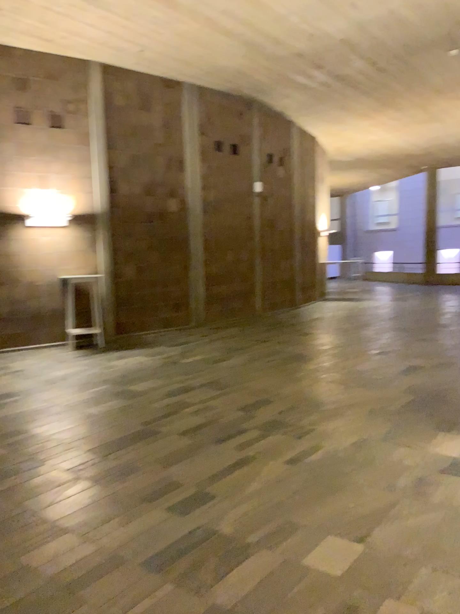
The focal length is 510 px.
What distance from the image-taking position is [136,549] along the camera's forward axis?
2477 millimetres

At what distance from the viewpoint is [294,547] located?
2465mm

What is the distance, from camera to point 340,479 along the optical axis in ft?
10.4

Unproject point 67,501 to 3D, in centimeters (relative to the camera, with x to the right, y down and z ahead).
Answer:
(-94, 117, 297)

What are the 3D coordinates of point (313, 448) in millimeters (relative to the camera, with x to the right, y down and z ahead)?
(612, 1067, 3678)

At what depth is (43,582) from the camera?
88.4 inches

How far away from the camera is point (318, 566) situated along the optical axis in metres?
2.31

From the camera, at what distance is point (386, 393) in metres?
4.90

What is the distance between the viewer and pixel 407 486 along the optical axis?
3.05 m

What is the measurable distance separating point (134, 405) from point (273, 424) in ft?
4.56

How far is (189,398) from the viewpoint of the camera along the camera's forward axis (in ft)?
16.3

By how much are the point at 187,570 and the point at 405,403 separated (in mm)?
2924

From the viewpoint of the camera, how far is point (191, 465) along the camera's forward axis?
3443 millimetres

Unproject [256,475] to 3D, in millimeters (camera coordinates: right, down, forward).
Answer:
(176, 1120, 3277)

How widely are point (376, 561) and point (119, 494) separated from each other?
1506 mm
